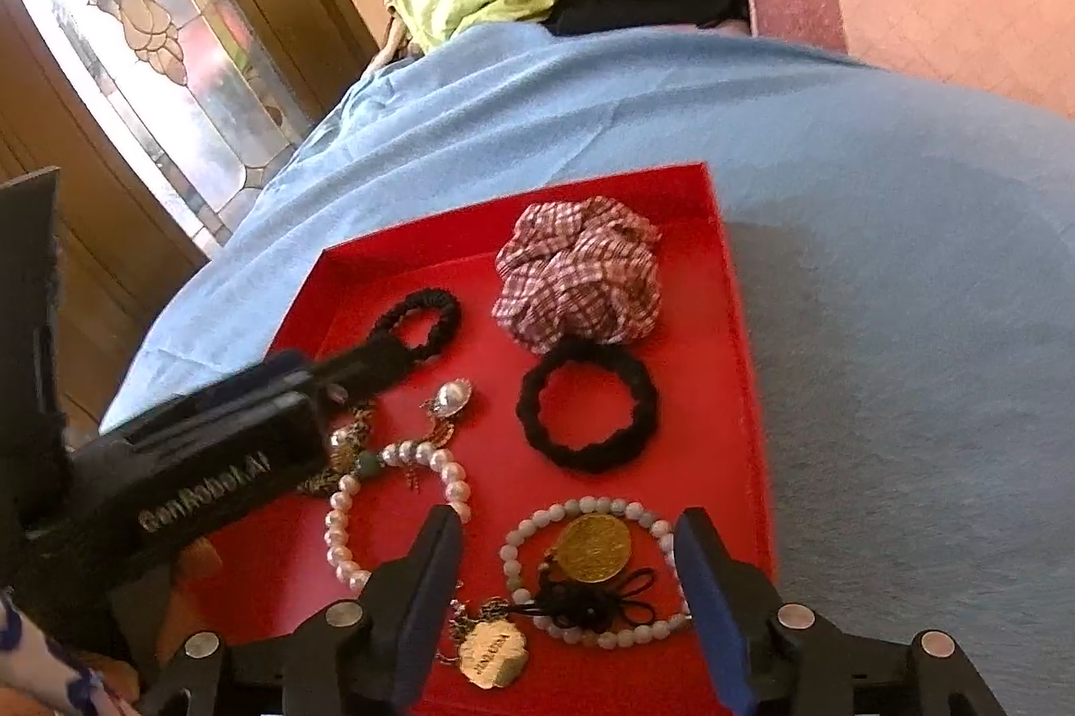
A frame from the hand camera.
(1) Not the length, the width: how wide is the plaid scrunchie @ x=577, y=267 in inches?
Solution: 2.5 inches
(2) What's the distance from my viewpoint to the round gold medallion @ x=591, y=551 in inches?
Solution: 6.2 inches
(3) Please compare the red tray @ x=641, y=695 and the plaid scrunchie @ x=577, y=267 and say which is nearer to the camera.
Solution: the red tray
